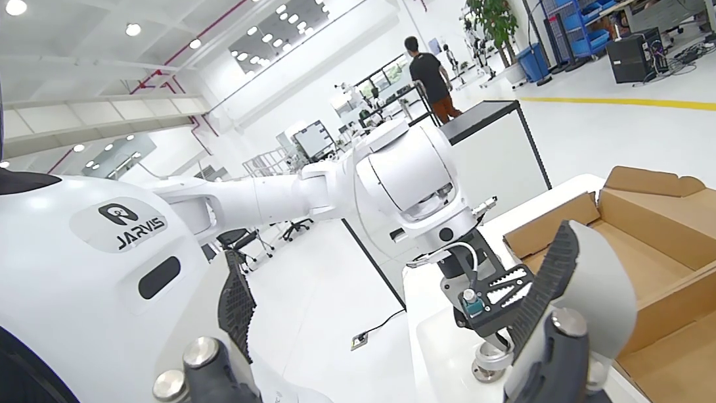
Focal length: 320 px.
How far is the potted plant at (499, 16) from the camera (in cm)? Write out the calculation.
Real size ≈ 43.7 cm
Edge pixels: (482, 28), (510, 10)
Size in the image = √((510 − 482)² + (28 − 10)²) = 33 px
Distance = focal length × real size ÷ size in the image = 320 × 43.7 ÷ 33 = 423.8 cm
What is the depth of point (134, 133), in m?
5.419
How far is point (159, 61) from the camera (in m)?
5.723
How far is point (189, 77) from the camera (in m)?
6.015
